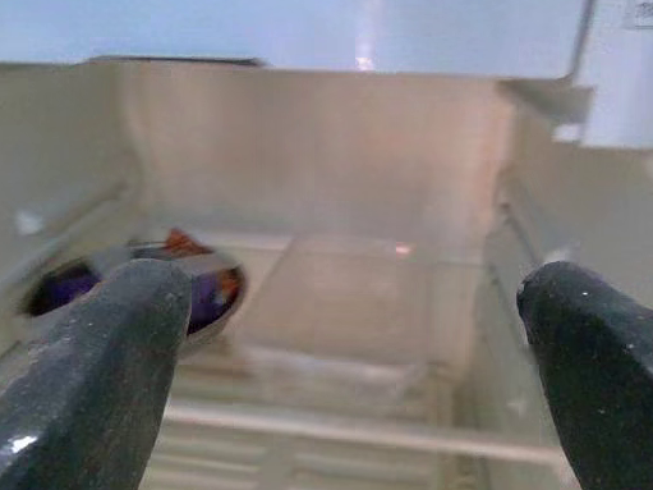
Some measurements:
Question: For this image, is the spot at (381, 119) less than 30 cm away from the camera? Reply YES or NO.
Answer: NO

Question: Compute the depth of the spot at (417, 15) in camera coordinates. I need it in cm. Roughly is fine. Digits only.
Answer: 18

Question: From this vantage point, how far off is the spot at (31, 206) (cm)? Roughly is fine. Digits only.
Answer: 37

Question: Roughly how far is the spot at (417, 15) from the spot at (401, 218) in the actual scene (cm)? Roughly is fine. Digits only.
Answer: 33

Question: Judging by depth only, is the spot at (588, 0) nearer to the viewer than the spot at (401, 218)? Reply YES or NO.
Answer: YES

Question: Work out how far the spot at (127, 420) is from the camera's viewpoint. I need it in cm. Roughly is fine. Digits only.
Answer: 7

Question: How far away from the viewer does the spot at (145, 397) sit (cm)? Roughly is fine. Digits only.
Answer: 8

